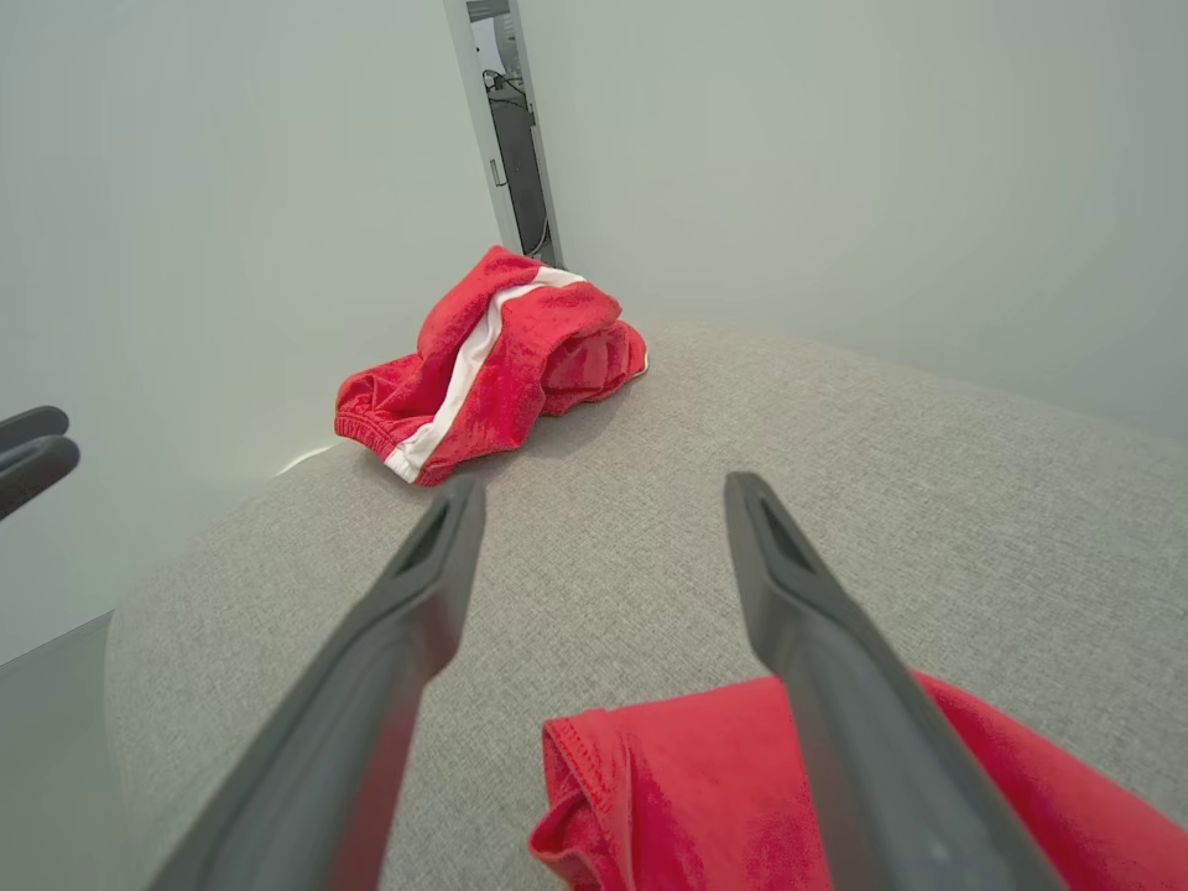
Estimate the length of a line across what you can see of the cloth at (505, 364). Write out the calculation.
True size ~ 16.7 cm
Opposite edges: (391, 468), (594, 285)
Size in pixels = sqrt((594 - 391)**2 + (468 - 285)**2) = 273 px
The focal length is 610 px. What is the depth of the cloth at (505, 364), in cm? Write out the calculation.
Distance = focal length * true size / size in pixels = 610 * 16.7 / 273 = 37.3 cm
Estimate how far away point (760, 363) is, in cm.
43.8
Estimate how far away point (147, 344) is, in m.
0.689
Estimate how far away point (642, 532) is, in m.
0.301
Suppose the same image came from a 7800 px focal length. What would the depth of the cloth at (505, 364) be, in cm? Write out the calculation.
Distance = focal length * true size / size in pixels = 7800 * 16.7 / 273 = 477.1 cm
